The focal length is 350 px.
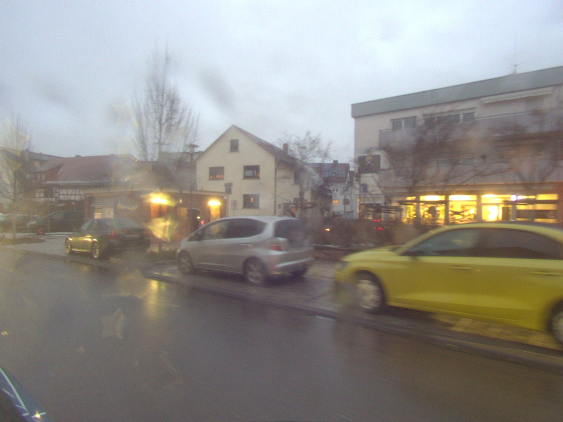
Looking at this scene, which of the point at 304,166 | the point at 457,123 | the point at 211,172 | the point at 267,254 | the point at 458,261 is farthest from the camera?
the point at 211,172

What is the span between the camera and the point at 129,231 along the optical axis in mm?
12476

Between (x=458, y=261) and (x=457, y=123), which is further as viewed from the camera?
(x=457, y=123)

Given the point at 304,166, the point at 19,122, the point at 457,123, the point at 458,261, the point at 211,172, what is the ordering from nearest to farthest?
1. the point at 458,261
2. the point at 457,123
3. the point at 304,166
4. the point at 19,122
5. the point at 211,172

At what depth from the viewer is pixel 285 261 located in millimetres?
7395

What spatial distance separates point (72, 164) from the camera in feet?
187

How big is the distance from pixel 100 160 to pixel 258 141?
3267cm

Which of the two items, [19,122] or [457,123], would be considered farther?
[19,122]

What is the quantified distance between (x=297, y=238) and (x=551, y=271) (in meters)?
4.72

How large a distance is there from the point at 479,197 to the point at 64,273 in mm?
23290

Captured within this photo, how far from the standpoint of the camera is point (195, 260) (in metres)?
8.82

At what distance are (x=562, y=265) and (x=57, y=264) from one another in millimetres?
13098

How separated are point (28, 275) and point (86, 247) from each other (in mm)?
3786

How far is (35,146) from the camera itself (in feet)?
67.1

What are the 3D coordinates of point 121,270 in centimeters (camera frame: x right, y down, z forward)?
(-474, 171, 1054)

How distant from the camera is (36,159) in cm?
2065

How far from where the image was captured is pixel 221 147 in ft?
112

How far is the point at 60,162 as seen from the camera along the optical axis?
58.6 m

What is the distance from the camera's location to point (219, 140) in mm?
34252

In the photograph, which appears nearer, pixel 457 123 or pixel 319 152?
pixel 457 123

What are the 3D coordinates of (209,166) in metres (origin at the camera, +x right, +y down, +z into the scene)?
(-7.12, -4.23, 34.72)

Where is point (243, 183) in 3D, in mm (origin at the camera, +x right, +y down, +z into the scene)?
(-3569, -2521, 33166)

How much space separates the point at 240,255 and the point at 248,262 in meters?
0.25
